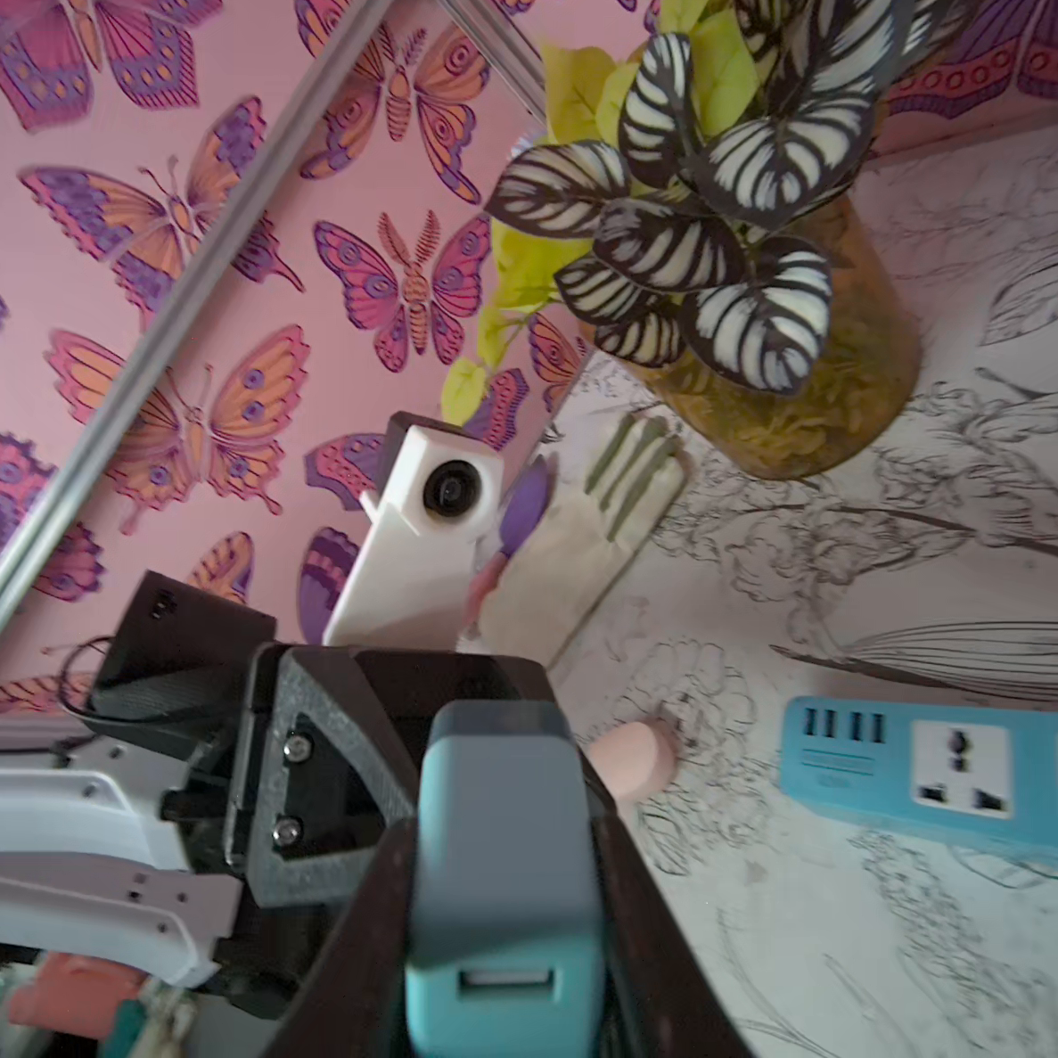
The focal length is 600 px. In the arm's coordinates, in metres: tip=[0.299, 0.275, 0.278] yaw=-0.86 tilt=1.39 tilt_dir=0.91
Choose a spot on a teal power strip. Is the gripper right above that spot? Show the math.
Teal power strip: pixel (1026, 803)
Where the gripper would land: (507, 855)
Gap right in the picture ≈ 0.040 m
Gap up in the picture ≈ 0.065 m
Picture right, in the arm's axes = (cos(yaw), sin(yaw)) = (cos(-0.86), sin(-0.86)) = (0.652, -0.758)
Picture up, in the arm's axes = (-sin(yaw), cos(yaw)) = (0.758, 0.652)
Move = gap right × picture right + gap up × picture up = 0.040 × (0.652, -0.758) + 0.065 × (0.758, 0.652) = (0.075, 0.012) m
Target = tip + move = (0.299, 0.275) + (0.075, 0.012) = (0.374, 0.287) m
Distance to move = √(0.075² + 0.012²) = 0.076 m
Lined up (within 0.02 m)? 0.076 ≥ 0.02, so no
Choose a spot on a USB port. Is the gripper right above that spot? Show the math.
USB port: pixel (500, 980)
Where the gripper would land: (507, 855)
Gap right in the picture ≈ 0.008 m
Gap up in the picture ≈ -0.019 m
Picture right, in the arm's axes = (cos(yaw), sin(yaw)) = (cos(-0.86), sin(-0.86)) = (0.652, -0.758)
Picture up, in the arm's axes = (-sin(yaw), cos(yaw)) = (0.758, 0.652)
Move = gap right × picture right + gap up × picture up = 0.008 × (0.652, -0.758) + (-0.019) × (0.758, 0.652) = (-0.009, -0.018) m
Target = tip + move = (0.299, 0.275) + (-0.009, -0.018) = (0.290, 0.257) m
Distance to move = √((-0.009)² + (-0.018)²) = 0.02012 m
Lined up (within 0.02 m)? 0.02012 ≥ 0.02, so no
